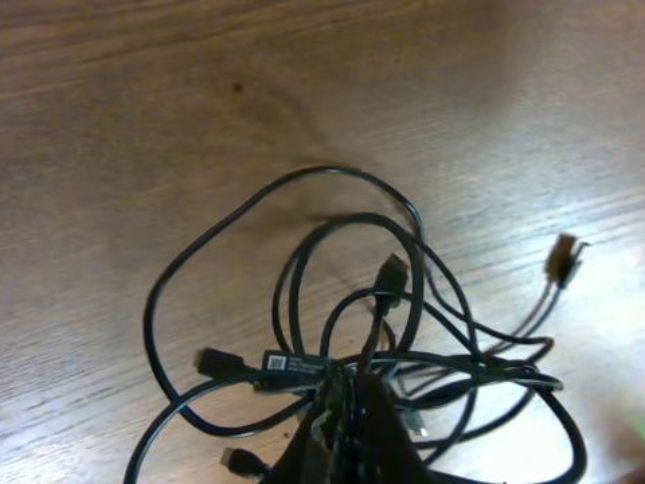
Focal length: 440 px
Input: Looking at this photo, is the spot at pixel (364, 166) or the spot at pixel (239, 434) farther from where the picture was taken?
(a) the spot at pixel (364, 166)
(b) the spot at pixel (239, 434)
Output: (b) the spot at pixel (239, 434)
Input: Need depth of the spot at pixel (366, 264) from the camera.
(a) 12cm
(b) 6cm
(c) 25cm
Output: (c) 25cm
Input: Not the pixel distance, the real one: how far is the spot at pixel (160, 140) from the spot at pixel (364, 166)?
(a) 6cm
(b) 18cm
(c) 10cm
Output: (c) 10cm
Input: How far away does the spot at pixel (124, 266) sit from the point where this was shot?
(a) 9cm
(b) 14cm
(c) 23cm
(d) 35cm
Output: (c) 23cm
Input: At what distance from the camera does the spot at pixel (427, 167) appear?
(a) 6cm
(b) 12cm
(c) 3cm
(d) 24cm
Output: (d) 24cm
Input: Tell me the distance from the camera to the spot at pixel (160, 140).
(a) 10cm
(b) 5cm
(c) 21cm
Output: (c) 21cm
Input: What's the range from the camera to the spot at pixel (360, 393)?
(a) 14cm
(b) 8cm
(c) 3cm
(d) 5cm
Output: (b) 8cm
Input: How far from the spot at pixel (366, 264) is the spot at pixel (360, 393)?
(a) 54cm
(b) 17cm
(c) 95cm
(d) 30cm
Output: (b) 17cm
